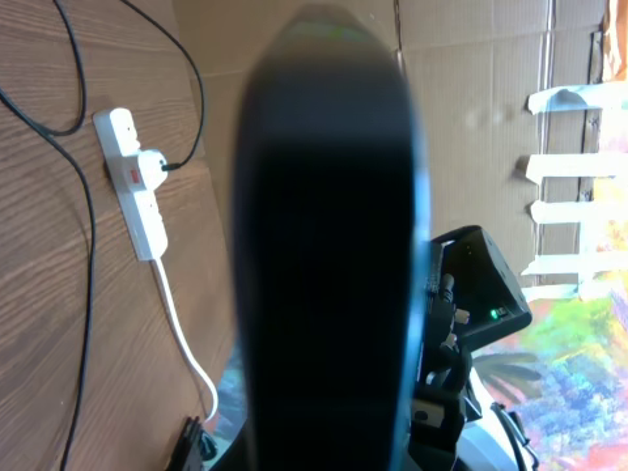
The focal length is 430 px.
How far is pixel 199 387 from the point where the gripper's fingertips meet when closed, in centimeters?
73.1

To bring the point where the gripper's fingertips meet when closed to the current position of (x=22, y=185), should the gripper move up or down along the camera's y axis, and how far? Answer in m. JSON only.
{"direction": "up", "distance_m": 0.081}

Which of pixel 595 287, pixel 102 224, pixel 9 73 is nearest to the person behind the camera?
pixel 9 73

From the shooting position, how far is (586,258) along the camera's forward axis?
1.007 m

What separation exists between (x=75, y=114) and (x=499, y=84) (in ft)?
2.557

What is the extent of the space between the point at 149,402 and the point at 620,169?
1.041m

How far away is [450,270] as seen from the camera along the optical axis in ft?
0.830

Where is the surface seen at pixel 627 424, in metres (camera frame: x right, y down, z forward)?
(0.915, 0.552, 1.197)

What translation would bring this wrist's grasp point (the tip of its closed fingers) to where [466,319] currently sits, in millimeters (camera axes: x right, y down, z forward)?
(88, 16, 153)

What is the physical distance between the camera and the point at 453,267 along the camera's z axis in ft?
0.828

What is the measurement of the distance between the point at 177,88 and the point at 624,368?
1319 millimetres

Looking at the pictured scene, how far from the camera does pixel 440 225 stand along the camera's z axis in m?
0.995

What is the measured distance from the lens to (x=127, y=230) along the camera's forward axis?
22.96 inches

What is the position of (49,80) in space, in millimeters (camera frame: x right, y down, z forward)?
(-281, -165, 456)

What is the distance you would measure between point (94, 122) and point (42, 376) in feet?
0.989

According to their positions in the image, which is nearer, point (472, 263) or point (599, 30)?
point (472, 263)

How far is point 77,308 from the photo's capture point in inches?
18.17

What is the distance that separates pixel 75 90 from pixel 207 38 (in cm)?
44.3

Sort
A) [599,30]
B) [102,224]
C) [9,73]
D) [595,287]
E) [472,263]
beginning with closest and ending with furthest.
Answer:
[472,263] < [9,73] < [102,224] < [599,30] < [595,287]

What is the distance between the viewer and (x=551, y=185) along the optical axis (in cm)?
94.2

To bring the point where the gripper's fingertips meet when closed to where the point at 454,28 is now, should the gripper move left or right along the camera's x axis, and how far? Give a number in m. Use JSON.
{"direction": "right", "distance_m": 0.279}

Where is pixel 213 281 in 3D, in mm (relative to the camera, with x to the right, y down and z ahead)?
(-208, 97, 896)

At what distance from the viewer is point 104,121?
1.745ft

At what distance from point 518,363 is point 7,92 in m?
1.218

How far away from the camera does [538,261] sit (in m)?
1.017

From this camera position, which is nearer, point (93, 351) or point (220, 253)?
point (93, 351)

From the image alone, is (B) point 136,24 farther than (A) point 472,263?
Yes
